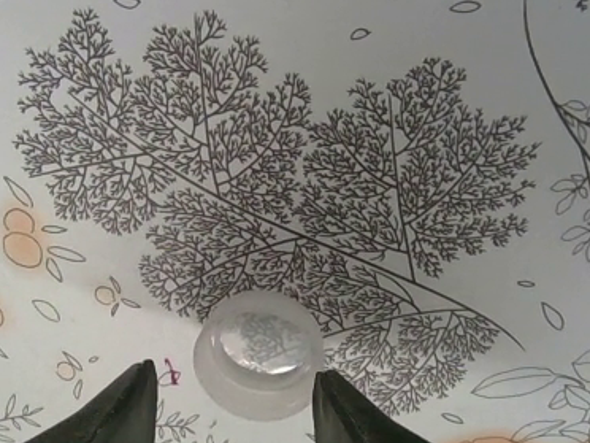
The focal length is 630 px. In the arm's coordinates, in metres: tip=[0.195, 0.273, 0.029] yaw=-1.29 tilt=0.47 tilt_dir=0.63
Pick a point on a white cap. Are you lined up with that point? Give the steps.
White cap: at (259, 353)
Spot straight below the gripper: (243, 352)
Gap right in the picture ≈ 0.004 m
Gap up in the picture ≈ 0.000 m
Picture right, in the arm's axes = (cos(yaw), sin(yaw)) = (cos(-1.29), sin(-1.29)) = (0.277, -0.961)
Picture up, in the arm's axes = (-sin(yaw), cos(yaw)) = (0.961, 0.277)
Move = gap right × picture right + gap up × picture up = 0.004 × (0.277, -0.961) + 0.000 × (0.961, 0.277) = (0.001, -0.004) m
New position = tip + move = (0.195, 0.273) + (0.001, -0.004) = (0.196, 0.269) m
Length of the move = √(0.001² + (-0.004)²) = 0.004 m
Lined up (within 0.02 m)? 0.004 < 0.02, so yes
